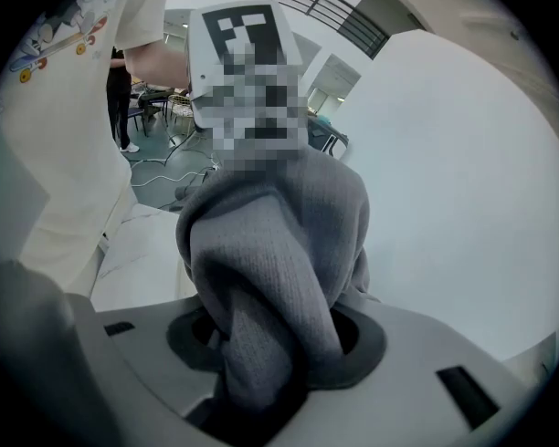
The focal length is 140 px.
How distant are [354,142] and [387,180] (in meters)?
0.912

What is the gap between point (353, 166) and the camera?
1589mm

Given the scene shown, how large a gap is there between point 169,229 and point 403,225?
145.2cm

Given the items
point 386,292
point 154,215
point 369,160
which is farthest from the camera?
point 369,160

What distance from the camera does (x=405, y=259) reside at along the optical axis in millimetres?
807

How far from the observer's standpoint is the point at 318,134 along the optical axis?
146.6 centimetres

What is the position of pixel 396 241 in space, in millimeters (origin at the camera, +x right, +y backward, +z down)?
(949, -914, 147)

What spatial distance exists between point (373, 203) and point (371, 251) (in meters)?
0.479

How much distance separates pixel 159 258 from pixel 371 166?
74.03 inches

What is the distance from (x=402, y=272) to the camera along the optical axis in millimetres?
797

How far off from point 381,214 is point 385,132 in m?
1.016

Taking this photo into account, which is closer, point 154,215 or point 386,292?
point 154,215

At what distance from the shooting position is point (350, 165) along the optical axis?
5.410 ft

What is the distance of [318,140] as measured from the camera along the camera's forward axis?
1.521m

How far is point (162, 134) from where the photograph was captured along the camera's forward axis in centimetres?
165.3

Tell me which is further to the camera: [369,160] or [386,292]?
[369,160]

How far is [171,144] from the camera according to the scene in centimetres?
163.0

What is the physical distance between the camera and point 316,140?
1.530m

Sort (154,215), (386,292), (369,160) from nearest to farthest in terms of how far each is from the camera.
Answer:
(154,215) < (386,292) < (369,160)

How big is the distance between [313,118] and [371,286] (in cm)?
199.9

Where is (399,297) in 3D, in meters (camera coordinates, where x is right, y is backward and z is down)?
(0.873, -0.743, 0.546)

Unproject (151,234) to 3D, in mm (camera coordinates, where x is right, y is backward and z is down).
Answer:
(-398, -336, 37)
